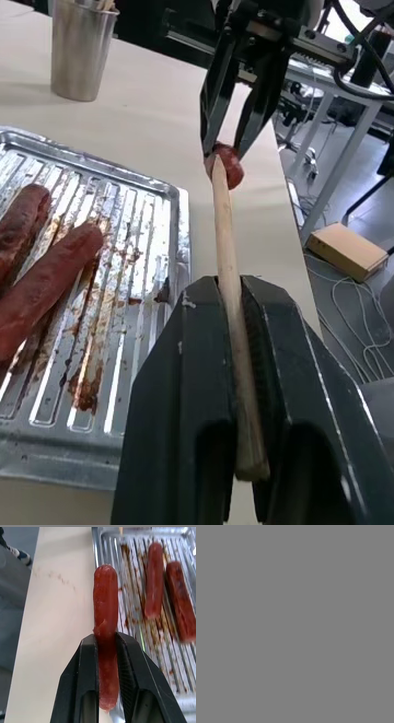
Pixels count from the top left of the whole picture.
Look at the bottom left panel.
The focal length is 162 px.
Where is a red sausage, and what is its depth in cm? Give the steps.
Pixel: (105, 605)
Edge pixels: (105, 564), (107, 711)
Size in pixels = sqrt((107 - 105)**2 + (711 - 564)**2) = 147 px
Physical size ~ 9.2 cm
Depth = focal length * physical size / size in pixels = 162 * 9.2 / 147 = 10.1 cm
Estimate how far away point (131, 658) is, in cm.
6.7
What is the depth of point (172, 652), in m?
0.174
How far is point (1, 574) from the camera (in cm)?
32.3
